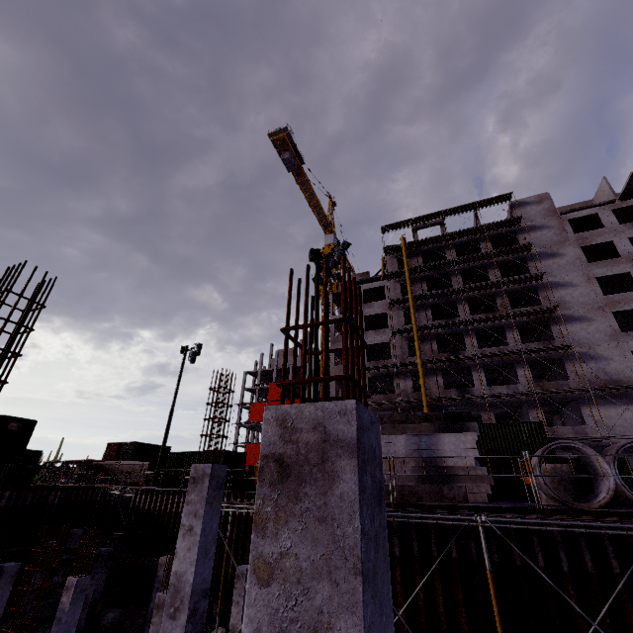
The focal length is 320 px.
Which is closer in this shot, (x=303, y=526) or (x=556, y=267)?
(x=303, y=526)

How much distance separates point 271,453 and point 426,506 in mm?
9468

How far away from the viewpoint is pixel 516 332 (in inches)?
1220

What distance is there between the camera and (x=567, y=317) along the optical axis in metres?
31.5

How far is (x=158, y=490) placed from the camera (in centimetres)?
2227

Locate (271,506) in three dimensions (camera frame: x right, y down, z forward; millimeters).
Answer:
(-245, 1035, 1721)

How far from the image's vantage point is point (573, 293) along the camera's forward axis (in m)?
32.3

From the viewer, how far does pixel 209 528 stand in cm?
717

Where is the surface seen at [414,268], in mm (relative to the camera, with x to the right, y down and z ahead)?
(12127, -5911, 39000)

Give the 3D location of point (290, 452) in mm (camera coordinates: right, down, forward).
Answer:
(-150, 780, 1816)

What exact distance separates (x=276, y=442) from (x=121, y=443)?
51923 mm

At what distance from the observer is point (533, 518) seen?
7.13 m

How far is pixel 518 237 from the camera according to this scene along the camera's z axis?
35.3m

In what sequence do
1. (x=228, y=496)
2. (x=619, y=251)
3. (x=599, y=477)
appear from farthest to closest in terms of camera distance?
(x=619, y=251)
(x=228, y=496)
(x=599, y=477)

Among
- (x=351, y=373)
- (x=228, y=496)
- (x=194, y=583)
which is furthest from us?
(x=228, y=496)

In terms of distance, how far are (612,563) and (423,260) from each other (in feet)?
130

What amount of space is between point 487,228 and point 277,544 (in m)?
43.8

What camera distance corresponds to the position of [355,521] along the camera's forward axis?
1538 millimetres

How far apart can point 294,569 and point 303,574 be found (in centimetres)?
5

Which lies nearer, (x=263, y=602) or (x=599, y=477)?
(x=263, y=602)

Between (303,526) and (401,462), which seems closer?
(303,526)

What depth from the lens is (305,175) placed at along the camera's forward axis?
5375 cm

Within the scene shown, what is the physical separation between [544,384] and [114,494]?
1759 inches
